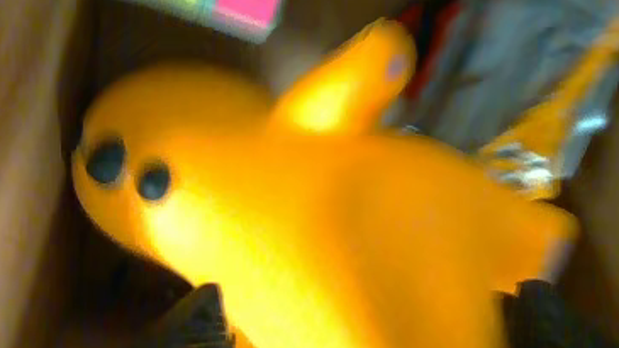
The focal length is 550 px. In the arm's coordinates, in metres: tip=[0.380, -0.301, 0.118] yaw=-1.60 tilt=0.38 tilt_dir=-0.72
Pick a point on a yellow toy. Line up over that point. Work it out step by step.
Yellow toy: pixel (358, 236)
Going straight down, the gripper lands at: (342, 250)
Error right in the image ≈ 0.004 m
Error up in the image ≈ 0.002 m
Image right, in the arm's axes = (cos(yaw), sin(yaw)) = (cos(-1.60), sin(-1.60)) = (-0.029, -1.000)
Image up, in the arm's axes = (-sin(yaw), cos(yaw)) = (1.000, -0.029)
Move = error right * image right + error up * image up = 0.004 * (-0.029, -1.000) + 0.002 * (1.000, -0.029) = (0.002, -0.004) m
Goal = tip + move = (0.380, -0.301) + (0.002, -0.004) = (0.382, -0.305) m
Distance to move = sqrt(0.002^2 + (-0.004)^2) = 0.004 m
Lined up before moving (within 0.02 m)? 0.004 < 0.02, so yes
